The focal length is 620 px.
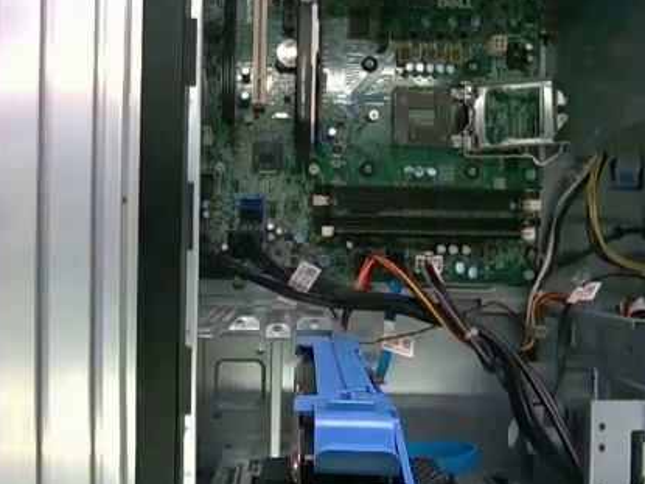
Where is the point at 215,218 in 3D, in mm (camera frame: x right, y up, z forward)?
(-75, 16, 433)

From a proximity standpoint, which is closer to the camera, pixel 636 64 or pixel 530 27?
pixel 636 64

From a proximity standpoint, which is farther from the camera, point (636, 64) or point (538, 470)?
point (538, 470)

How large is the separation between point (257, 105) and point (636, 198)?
0.288 m

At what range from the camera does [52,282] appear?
1.466 feet

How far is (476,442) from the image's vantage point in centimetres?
46.3

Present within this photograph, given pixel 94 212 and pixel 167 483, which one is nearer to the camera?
pixel 167 483

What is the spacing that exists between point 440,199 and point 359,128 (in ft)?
0.251

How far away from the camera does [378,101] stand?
1.455 ft

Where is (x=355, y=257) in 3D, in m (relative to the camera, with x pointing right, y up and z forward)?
(0.023, -0.011, 0.436)

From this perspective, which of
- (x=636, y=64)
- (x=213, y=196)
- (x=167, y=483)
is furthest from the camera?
(x=213, y=196)

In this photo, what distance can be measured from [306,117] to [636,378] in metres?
0.231

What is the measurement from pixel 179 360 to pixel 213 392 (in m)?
0.173

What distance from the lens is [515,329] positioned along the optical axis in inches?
17.84

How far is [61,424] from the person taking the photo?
1.462 ft

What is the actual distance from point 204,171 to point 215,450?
0.657ft

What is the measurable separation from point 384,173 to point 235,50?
0.446 feet

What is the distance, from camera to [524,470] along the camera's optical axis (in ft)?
1.504

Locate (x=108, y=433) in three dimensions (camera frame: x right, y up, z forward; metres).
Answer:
(-0.158, -0.141, 0.447)

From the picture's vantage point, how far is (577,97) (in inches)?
16.11

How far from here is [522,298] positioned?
45.4cm

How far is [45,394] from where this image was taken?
445 mm

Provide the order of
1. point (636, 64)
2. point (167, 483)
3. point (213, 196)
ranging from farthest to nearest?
point (213, 196)
point (636, 64)
point (167, 483)
